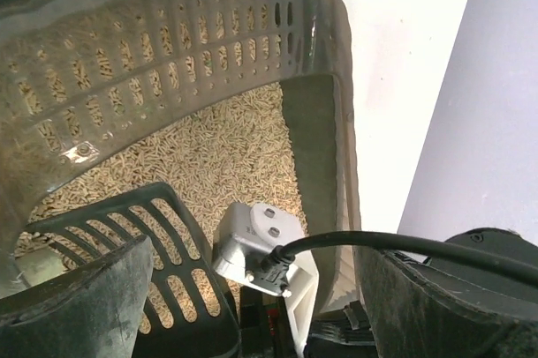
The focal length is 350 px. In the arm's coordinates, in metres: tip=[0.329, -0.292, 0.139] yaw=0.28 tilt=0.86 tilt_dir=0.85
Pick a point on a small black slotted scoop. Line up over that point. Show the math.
Small black slotted scoop: pixel (170, 354)
Spot straight below the gripper: (239, 235)
Error right in the image ≈ -0.026 m
Error up in the image ≈ -0.086 m
Image right, in the arm's axes = (cos(yaw), sin(yaw)) = (cos(0.28), sin(0.28)) = (0.961, 0.276)
Image up, in the arm's axes = (-sin(yaw), cos(yaw)) = (-0.276, 0.961)
Move = error right × image right + error up × image up = -0.026 × (0.961, 0.276) + (-0.086) × (-0.276, 0.961) = (-0.001, -0.090) m
Goal = tip + move = (0.329, -0.292) + (-0.001, -0.090) = (0.328, -0.382) m
Length of the move = √((-0.001)² + (-0.090)²) = 0.090 m
Lined up before moving (within 0.02 m)? 0.090 ≥ 0.02, so no
